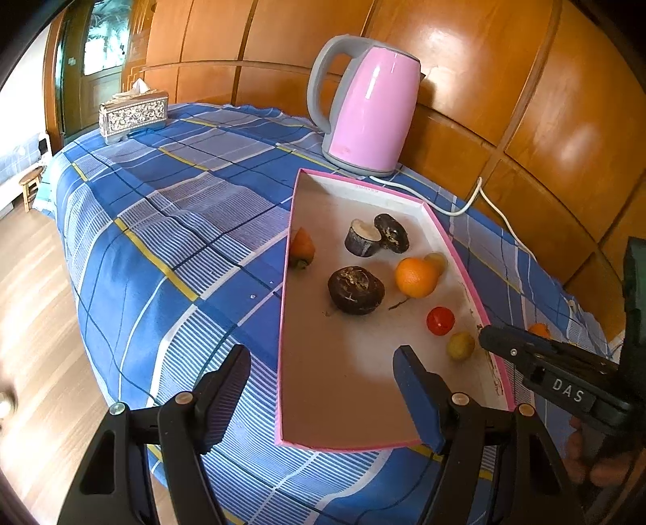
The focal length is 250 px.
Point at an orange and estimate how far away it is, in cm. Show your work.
Pixel: (416, 276)
Edges: (409, 297), (422, 258)
Apparent size = sqrt((422 - 409)**2 + (297 - 258)**2) = 41 px
True size ~ 3.6 cm
Depth = focal length * true size / apparent size = 250 * 3.6 / 41 = 22.0 cm
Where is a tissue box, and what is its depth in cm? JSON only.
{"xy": [149, 104], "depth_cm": 34.5}
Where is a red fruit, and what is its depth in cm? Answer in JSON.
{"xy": [440, 320], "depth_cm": 19.1}
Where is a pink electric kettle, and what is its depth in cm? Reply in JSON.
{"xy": [373, 106], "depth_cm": 31.2}
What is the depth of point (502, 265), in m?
0.35
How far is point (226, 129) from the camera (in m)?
0.43
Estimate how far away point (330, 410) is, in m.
0.14
